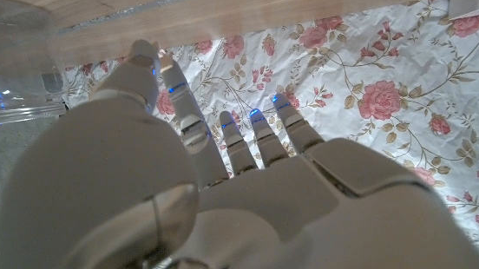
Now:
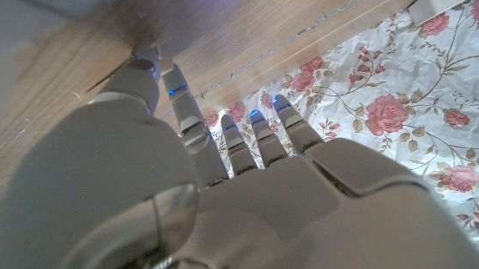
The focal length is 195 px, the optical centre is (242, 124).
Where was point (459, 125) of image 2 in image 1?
[439, 132]
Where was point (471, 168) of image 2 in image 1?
[430, 173]
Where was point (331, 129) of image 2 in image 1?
[322, 97]
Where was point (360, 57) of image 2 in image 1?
[380, 33]
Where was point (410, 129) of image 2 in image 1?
[396, 122]
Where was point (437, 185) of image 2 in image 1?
hidden
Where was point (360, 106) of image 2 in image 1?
[360, 83]
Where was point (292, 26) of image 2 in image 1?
out of view
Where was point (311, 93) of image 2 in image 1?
[318, 53]
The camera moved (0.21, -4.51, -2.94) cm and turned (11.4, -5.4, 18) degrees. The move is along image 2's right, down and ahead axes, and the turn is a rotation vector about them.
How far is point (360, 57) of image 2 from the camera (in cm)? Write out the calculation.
Same point in image 1: (380, 33)
Lens distortion: small, but non-square pixels can throw off triangulation
Estimated depth: about 47.0 cm
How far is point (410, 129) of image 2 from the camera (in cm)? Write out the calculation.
Same point in image 1: (396, 122)
Lens distortion: small
With the camera's turn undone = (396, 122) rotated by (-11.4, 5.4, -18) degrees = (424, 107)
Parallax in y = 107 - 129 = -22 px
Pixels from centre = 107 - 124 = -17 px
Depth = (focal length * move down - pixels from centre * move ahead) / parallax = (195 * (-4.51) - (-17) * (-2.94)) / (-22) = (-879.45 - 49.98) / (-22) = -929.43 / (-22) = 42.2 cm
